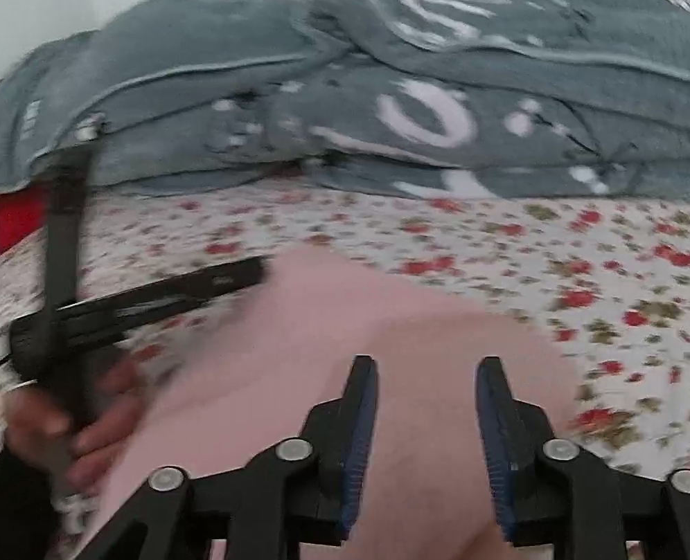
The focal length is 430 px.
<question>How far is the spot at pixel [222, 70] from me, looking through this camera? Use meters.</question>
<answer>Approx. 0.488 m</answer>
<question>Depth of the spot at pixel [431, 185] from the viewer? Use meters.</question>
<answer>Approx. 0.425 m</answer>
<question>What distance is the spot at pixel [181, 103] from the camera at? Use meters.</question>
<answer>Approx. 0.504 m</answer>
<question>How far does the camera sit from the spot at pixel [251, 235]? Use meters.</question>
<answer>Approx. 0.464 m</answer>
